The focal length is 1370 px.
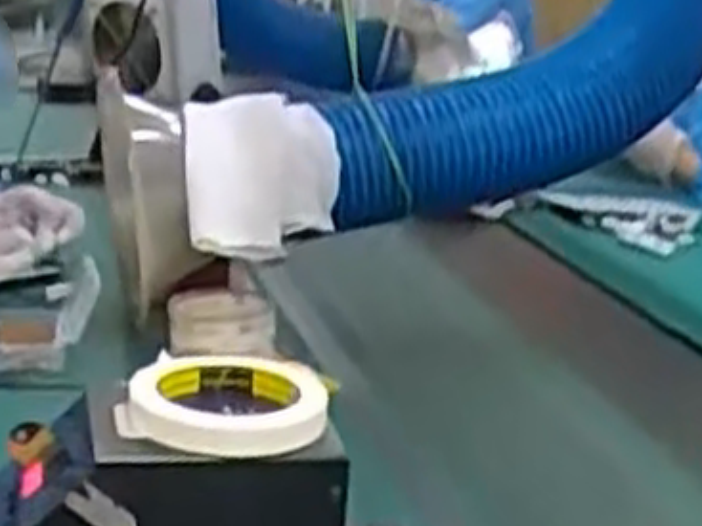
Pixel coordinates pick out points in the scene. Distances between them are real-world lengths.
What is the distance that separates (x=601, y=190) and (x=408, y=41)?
1.163 feet

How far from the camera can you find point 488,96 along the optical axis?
1.186 m

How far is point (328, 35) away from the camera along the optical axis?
6.399 ft

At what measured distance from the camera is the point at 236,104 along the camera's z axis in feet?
3.789

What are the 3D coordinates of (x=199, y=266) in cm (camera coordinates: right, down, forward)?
(-12.5, 0.3, 113.0)

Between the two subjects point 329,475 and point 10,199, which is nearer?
point 329,475

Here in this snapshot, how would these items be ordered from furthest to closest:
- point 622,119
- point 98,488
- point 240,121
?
1. point 622,119
2. point 240,121
3. point 98,488

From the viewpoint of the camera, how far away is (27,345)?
1.062 m

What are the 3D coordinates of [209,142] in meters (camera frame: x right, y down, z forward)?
(-0.114, -0.097, 1.096)

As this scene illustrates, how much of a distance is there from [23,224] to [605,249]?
0.737 metres

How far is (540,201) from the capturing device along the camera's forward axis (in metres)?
1.884

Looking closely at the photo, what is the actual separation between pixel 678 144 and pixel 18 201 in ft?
3.598

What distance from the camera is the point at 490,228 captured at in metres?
1.761

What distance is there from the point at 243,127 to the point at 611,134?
0.356 meters

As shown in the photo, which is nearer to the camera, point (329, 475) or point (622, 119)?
point (329, 475)

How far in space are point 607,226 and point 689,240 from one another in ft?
0.352

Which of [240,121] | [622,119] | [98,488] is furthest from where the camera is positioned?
[622,119]

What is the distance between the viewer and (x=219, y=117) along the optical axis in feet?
3.754

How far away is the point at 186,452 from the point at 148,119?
0.537m

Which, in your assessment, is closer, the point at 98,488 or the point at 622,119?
the point at 98,488

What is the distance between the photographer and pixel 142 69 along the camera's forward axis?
5.685ft

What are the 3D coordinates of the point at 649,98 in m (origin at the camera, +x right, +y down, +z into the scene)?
(0.272, -0.151, 1.282)

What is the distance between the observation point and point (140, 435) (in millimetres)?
692
